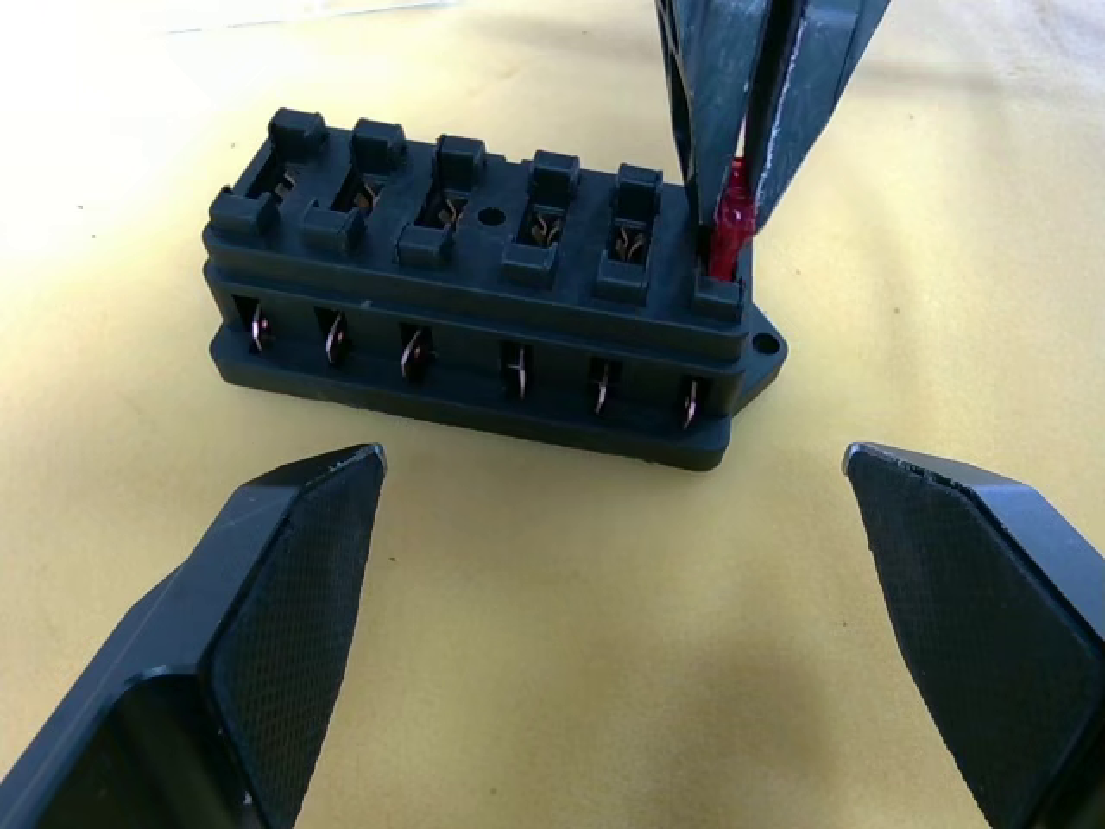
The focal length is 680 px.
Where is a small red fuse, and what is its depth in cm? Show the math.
Position in the image: (732, 230)
Endpoints: (723, 281), (746, 166)
Apparent size = √((746 - 723)² + (281 - 166)²) = 117 px
Real size ≈ 1.8 cm
Distance from the camera = focal length · real size / apparent size = 680 · 1.8 / 117 = 10.5 cm
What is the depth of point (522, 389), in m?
0.124
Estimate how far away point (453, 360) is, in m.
0.126
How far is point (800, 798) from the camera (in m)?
0.096
